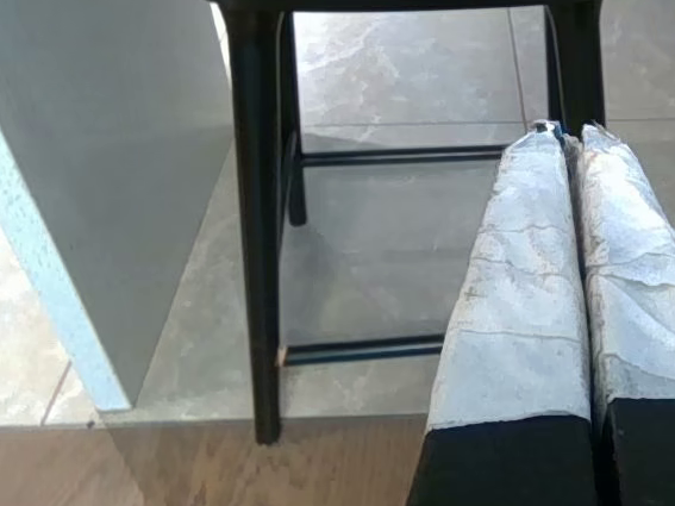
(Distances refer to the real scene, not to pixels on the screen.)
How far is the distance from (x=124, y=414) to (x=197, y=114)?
0.469 metres

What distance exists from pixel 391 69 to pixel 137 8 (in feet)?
2.084

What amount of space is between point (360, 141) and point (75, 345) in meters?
0.613

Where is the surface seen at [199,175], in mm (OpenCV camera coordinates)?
(-203, -122, 1248)

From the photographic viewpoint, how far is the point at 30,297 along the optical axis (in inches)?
46.37

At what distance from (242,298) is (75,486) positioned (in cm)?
30.5

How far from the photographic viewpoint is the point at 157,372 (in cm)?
104.5

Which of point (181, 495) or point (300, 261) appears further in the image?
point (300, 261)

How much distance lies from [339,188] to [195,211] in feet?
0.729

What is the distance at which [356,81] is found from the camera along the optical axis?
1.513 meters

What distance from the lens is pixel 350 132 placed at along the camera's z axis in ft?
4.550

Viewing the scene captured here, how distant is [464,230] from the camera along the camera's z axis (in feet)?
3.833

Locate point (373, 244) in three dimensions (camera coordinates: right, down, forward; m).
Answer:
(0.059, -0.013, 1.165)

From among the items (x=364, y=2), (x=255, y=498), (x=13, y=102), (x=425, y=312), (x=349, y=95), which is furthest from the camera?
(x=349, y=95)

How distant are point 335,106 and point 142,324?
604mm

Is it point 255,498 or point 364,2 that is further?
point 255,498

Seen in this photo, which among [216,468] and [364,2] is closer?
[364,2]

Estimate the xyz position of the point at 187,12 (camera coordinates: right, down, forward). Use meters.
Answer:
(-0.216, -0.359, 1.187)

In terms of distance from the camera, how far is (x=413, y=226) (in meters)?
1.182

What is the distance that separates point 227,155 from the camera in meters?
1.380

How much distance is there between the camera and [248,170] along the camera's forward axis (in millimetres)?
717

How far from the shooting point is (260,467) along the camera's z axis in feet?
3.031

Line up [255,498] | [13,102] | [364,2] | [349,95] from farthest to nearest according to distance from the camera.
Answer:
1. [349,95]
2. [255,498]
3. [13,102]
4. [364,2]
